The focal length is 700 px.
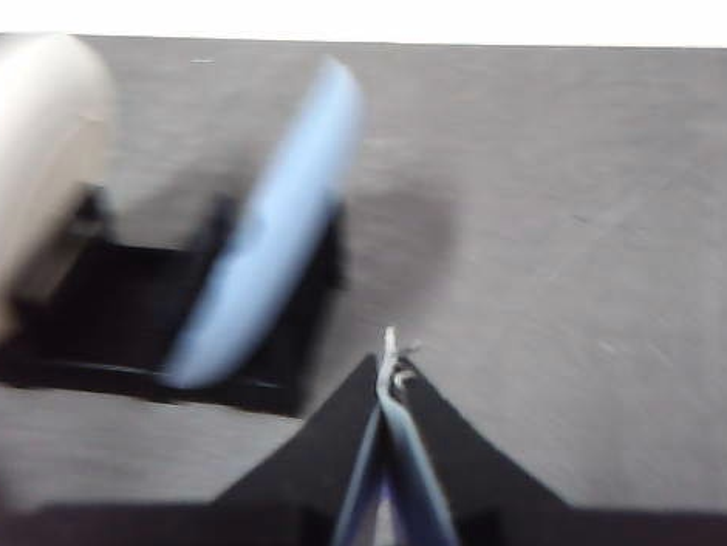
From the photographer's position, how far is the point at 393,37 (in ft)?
2.450

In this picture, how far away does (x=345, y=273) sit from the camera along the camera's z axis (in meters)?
0.493

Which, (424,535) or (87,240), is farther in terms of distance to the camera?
(87,240)

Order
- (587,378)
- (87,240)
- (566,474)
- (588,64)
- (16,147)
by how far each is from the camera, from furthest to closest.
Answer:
(588,64) → (87,240) → (587,378) → (566,474) → (16,147)

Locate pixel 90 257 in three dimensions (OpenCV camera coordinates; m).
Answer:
(-0.185, -0.011, 0.482)

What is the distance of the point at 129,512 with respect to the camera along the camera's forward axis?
59mm

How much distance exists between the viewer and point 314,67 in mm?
717

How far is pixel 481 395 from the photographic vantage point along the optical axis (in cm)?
41.4

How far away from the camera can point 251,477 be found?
0.286ft

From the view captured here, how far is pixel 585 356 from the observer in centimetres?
43.1

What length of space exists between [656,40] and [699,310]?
0.375 meters

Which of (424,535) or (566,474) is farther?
(566,474)

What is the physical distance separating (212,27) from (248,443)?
53.2cm

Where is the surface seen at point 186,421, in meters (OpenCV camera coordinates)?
(-0.102, 0.086, 0.414)

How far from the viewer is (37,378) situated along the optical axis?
42.9 centimetres

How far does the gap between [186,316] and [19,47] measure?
6.78 inches

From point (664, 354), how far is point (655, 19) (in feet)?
1.371

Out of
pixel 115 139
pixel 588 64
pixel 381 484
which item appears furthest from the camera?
pixel 588 64

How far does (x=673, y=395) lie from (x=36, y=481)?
359 mm

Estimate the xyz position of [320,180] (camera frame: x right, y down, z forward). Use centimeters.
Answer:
(-1.9, -4.2, 31.0)

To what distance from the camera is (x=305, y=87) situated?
0.687 meters

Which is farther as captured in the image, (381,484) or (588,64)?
(588,64)

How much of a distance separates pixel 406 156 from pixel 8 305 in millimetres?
326
